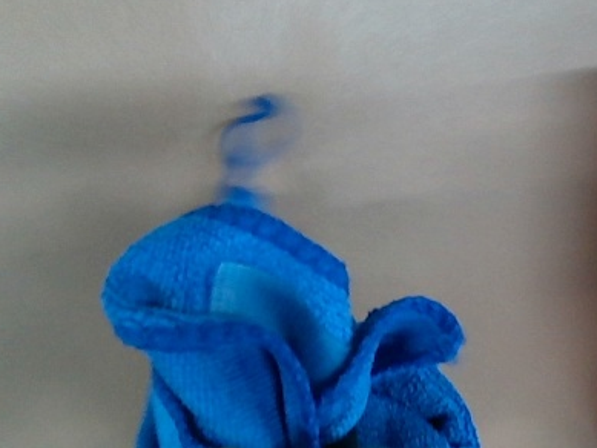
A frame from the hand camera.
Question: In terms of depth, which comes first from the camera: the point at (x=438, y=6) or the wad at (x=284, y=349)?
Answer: The wad at (x=284, y=349)

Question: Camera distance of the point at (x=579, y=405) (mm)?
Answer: 296 millimeters

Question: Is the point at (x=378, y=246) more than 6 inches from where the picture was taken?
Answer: Yep

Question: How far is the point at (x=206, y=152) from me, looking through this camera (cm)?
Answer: 25.1 centimeters

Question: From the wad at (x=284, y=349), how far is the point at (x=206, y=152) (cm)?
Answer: 14.4 centimeters

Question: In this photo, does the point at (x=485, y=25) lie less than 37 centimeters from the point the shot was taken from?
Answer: Yep

